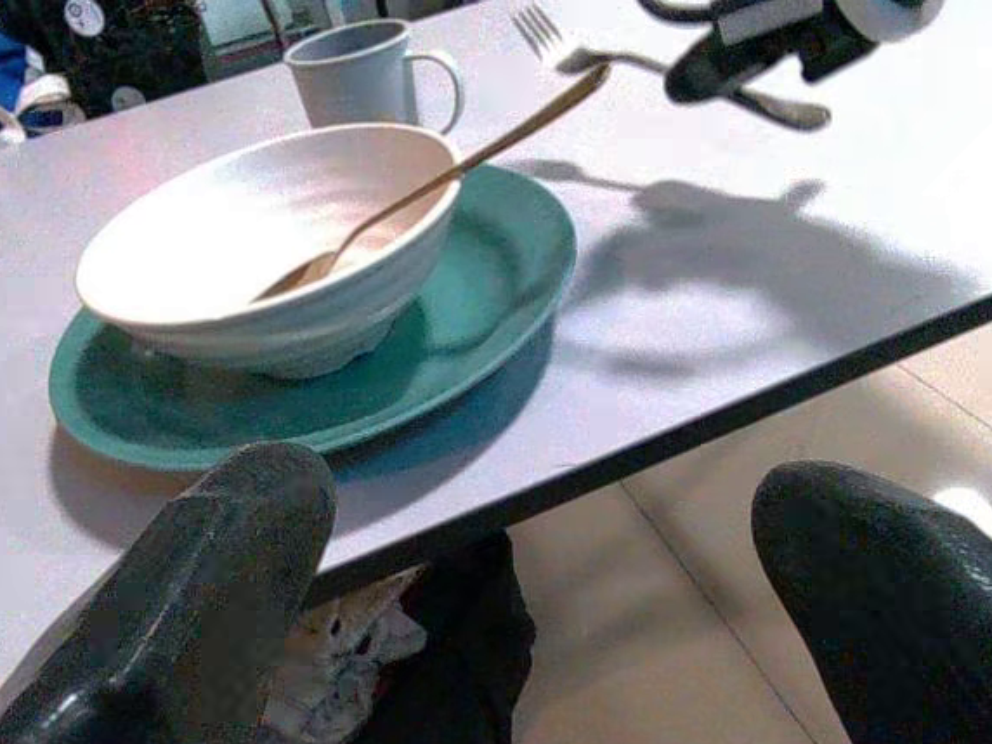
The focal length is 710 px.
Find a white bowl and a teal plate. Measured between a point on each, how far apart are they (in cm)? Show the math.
White bowl: pixel (176, 267), depth ≈ 29.6 cm
Teal plate: pixel (144, 408), depth ≈ 26.5 cm
Gap in the image plane ≈ 6.0 cm
Depth gap = 29.6 - 26.5 = 3.1 cm
Straight-line distance = √(gap in the image plane² + depth gap²) = √(6.0² + 3.1²) = 6.8 cm
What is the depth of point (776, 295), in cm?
27.0
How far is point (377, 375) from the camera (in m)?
0.28
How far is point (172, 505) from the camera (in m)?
0.07
